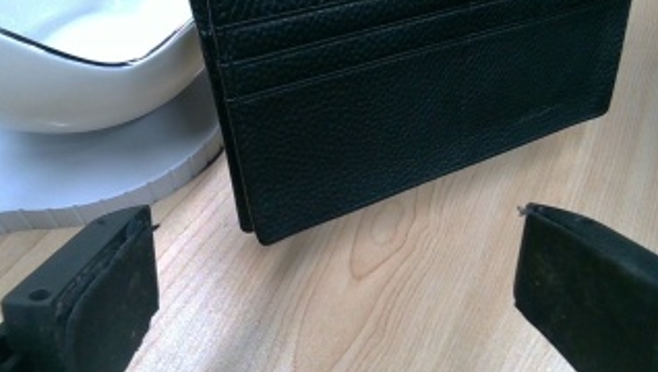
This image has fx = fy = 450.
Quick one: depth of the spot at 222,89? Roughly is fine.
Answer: about 0.13 m
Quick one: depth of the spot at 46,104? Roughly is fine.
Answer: about 0.14 m
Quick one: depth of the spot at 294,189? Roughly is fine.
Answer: about 0.16 m
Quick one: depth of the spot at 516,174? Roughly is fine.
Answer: about 0.24 m
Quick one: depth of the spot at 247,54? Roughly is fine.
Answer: about 0.13 m
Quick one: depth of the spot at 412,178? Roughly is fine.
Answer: about 0.18 m
